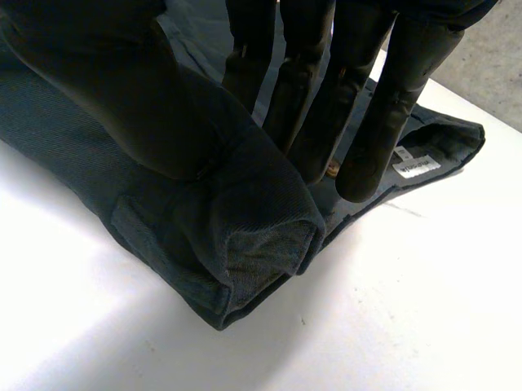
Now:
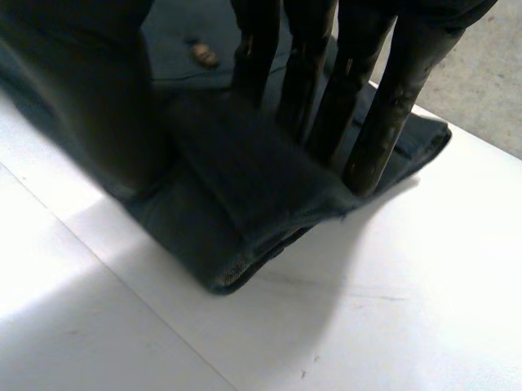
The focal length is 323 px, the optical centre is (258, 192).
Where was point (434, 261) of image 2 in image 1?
[492, 222]
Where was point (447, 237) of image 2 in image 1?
[503, 213]
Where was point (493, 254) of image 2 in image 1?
out of view
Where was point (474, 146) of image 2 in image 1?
out of view
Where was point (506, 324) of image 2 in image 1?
out of view
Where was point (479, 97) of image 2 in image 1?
out of view
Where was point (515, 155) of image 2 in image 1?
out of view
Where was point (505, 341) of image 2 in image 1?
out of view
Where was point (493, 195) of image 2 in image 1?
out of view
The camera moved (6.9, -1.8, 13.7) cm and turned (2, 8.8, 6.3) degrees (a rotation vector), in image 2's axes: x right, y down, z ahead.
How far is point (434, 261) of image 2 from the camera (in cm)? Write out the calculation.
Same point in image 1: (492, 222)
Lens distortion: small
With the camera's turn undone = (492, 222) rotated by (-2, -8.8, -6.3) degrees = (426, 209)
Parallax in y = 209 - 261 = -52 px
Pixels from centre = 209 - 192 = 17 px
Depth = (focal length · move down - pixels from centre · move ahead) / parallax = (323 · (-1.8) - 17 · 13.7) / (-52) = (-581.4 - 232.9) / (-52) = -814.3 / (-52) = 15.7 cm
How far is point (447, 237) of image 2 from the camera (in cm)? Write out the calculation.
Same point in image 1: (503, 213)
Lens distortion: small
With the camera's turn undone = (503, 213) rotated by (-2, -8.8, -6.3) degrees = (434, 200)
Parallax in y = 200 - 237 = -37 px
Pixels from centre = 200 - 192 = 8 px
Depth = (focal length · move down - pixels from centre · move ahead) / parallax = (323 · (-1.8) - 8 · 13.7) / (-37) = (-581.4 - 109.6) / (-37) = -691 / (-37) = 18.7 cm
